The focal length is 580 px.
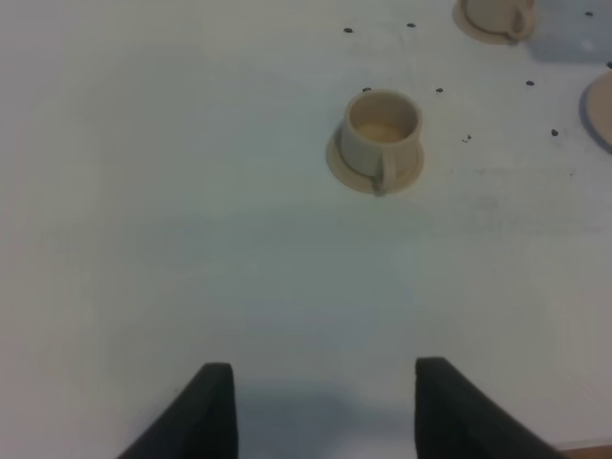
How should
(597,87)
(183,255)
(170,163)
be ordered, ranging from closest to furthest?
(183,255)
(170,163)
(597,87)

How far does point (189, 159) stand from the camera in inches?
16.13

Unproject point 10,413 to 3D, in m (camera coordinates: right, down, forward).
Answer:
(-0.156, 0.093, 0.302)

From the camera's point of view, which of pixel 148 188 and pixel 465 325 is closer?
pixel 465 325

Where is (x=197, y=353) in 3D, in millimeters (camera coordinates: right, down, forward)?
(-64, 68, 327)

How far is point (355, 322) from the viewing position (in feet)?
1.12

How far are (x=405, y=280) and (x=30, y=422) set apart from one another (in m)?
0.22

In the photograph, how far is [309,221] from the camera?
0.38 metres

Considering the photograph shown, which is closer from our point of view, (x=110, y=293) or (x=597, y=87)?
(x=110, y=293)

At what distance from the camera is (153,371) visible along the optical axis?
32.0 cm

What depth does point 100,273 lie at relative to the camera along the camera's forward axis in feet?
1.16

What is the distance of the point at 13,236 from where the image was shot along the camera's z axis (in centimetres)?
36.4

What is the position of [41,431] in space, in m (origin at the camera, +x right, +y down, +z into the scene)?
(-0.137, 0.101, 0.298)

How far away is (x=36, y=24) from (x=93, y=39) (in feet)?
0.17

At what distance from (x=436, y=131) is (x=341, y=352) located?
19.5 cm

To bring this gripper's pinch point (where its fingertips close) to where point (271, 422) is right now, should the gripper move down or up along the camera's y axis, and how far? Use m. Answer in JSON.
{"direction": "down", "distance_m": 0.069}

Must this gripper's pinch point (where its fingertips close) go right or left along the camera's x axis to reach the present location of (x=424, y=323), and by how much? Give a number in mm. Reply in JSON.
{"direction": "right", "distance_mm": 63}

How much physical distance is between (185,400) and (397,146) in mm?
295

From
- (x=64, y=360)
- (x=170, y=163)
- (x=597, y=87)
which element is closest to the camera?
(x=64, y=360)

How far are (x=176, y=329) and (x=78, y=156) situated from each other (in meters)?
0.15

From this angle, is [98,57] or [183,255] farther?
[98,57]

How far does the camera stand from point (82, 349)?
1.065 feet

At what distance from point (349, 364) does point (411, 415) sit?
0.140ft

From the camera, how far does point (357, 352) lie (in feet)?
1.09

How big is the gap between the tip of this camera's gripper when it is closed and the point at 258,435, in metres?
0.20

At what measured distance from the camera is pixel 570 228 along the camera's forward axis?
39.2 cm

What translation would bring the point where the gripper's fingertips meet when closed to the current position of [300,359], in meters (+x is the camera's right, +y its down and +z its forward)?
(-0.009, 0.041, 0.204)
